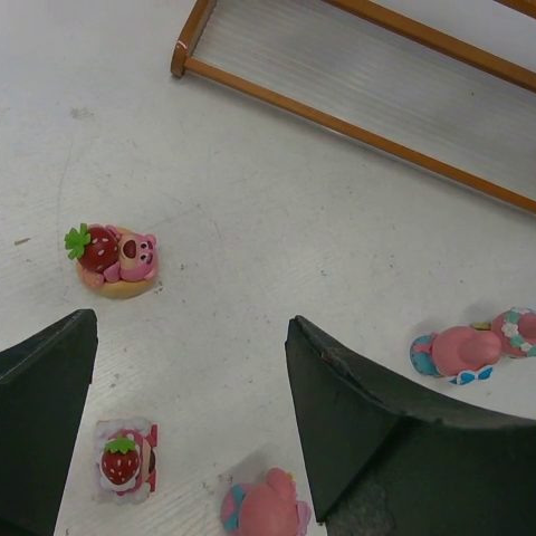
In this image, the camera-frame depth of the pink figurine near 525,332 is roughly 34 cm.
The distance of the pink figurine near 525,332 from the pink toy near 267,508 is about 24 cm.
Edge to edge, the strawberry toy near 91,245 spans 4 cm.
